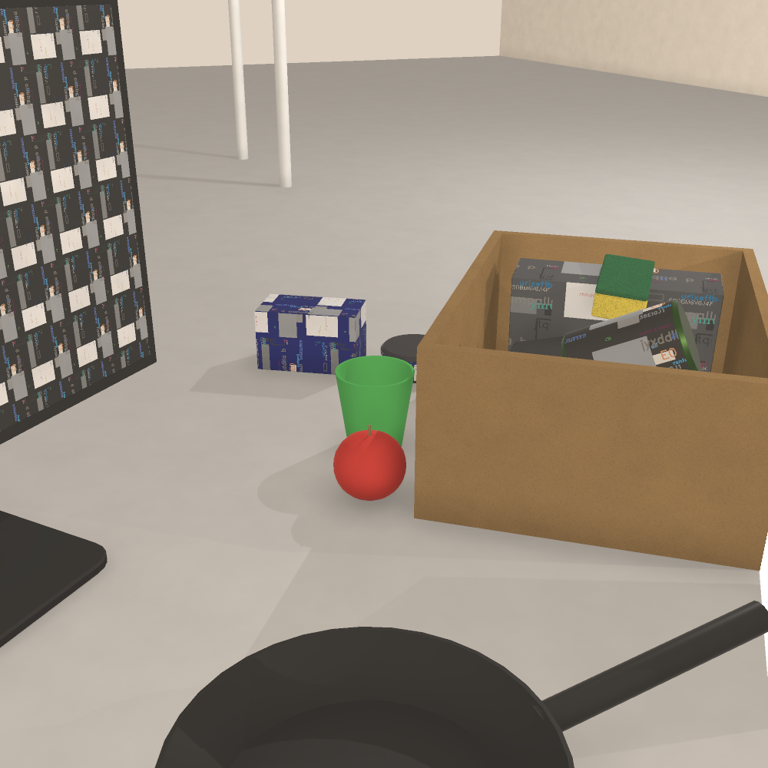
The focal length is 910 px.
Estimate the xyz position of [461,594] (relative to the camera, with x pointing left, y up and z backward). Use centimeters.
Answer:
(-6.3, -17.0, -74.0)

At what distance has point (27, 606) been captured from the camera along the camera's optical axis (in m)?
0.709

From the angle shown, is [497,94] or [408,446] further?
[497,94]

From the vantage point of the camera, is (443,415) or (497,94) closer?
(443,415)

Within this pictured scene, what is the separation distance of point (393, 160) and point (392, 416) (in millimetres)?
1645

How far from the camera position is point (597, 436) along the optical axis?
0.761 metres

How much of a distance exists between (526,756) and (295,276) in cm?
106.4

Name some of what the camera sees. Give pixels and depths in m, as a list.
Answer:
- sponge [622, 286]: 0.977 m
- box [309, 332]: 1.125 m

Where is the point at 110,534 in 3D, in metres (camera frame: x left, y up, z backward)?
(0.245, -0.134, -0.818)

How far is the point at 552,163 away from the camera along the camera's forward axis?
2.410m

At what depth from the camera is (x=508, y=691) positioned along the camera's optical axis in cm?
58.8

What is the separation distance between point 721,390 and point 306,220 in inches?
49.54

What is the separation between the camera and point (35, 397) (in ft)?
2.525

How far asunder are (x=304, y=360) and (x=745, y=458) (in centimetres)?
57.1

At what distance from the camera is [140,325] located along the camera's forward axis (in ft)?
2.858

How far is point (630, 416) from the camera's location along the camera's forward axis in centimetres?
74.5

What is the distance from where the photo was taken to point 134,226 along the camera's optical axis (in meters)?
0.838

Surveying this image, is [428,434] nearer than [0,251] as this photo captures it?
No
